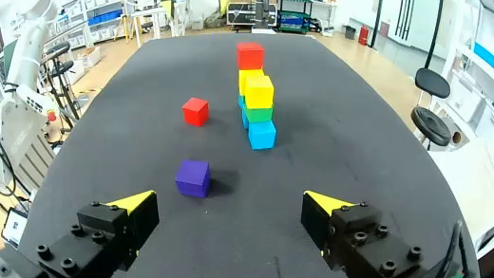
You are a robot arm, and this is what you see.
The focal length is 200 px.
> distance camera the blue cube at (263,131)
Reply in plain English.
The blue cube at (263,131) sits about 25.6 cm away.
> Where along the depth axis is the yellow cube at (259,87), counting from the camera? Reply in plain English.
Somewhere near 22.6 cm.
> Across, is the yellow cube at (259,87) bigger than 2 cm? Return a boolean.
True
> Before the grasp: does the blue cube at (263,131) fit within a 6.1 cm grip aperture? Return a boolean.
True
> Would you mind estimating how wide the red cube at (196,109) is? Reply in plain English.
Probably around 3.9 cm.
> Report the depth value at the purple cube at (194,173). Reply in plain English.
Approximately 20.4 cm.
